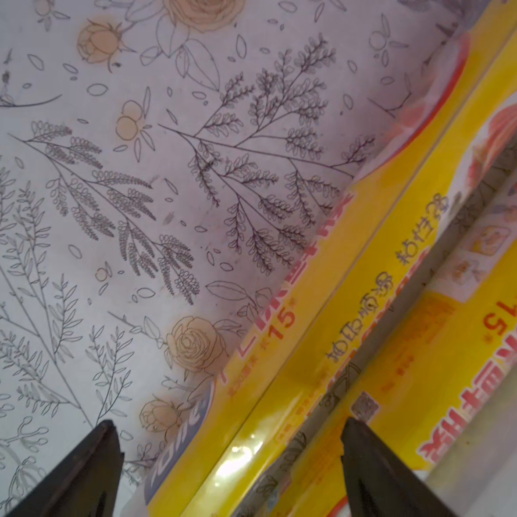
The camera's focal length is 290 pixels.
How should the TCP move, along its own three axes, to reach the yellow roll at (280, 318)? Answer: Right: 0.017 m, up: 0.018 m, forward: 0.031 m.
